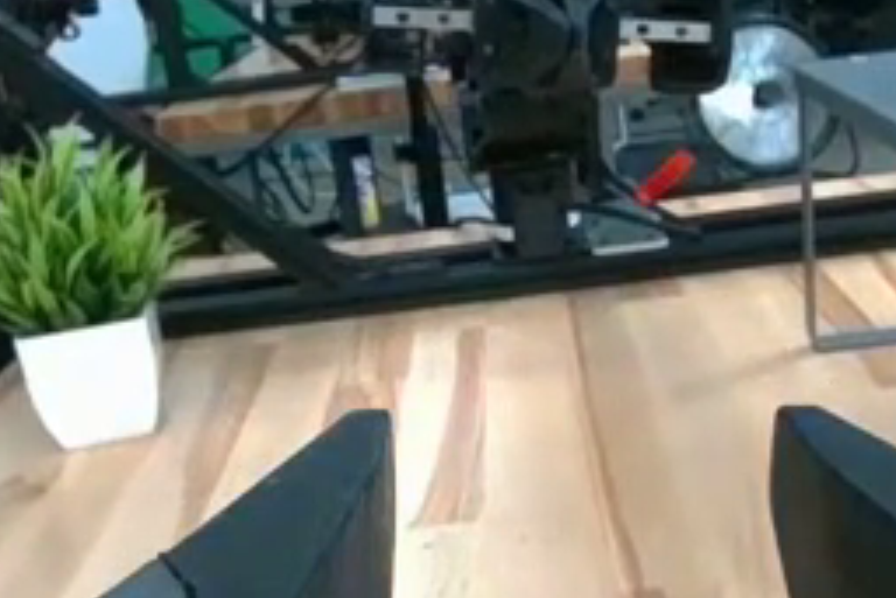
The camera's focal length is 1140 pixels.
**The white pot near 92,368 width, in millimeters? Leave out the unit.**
66

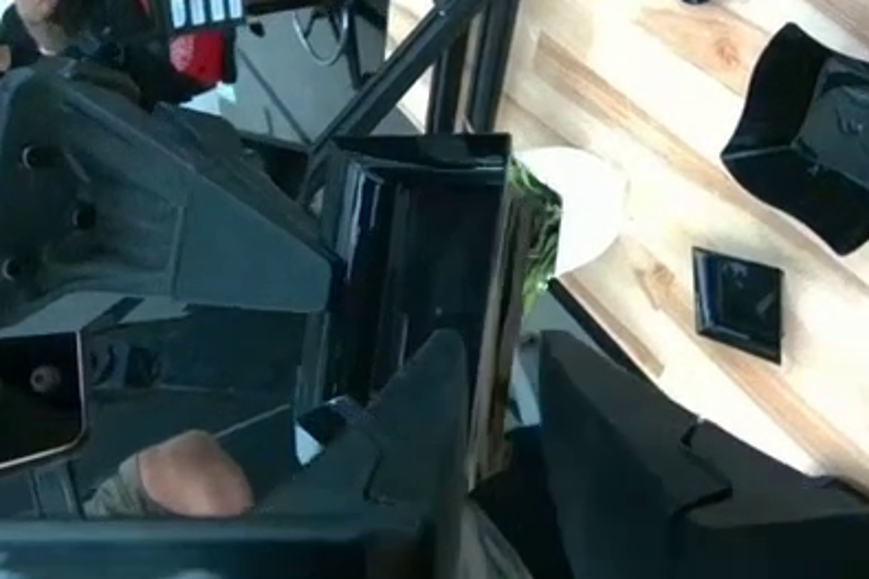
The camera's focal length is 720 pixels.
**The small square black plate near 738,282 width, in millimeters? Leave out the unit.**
53

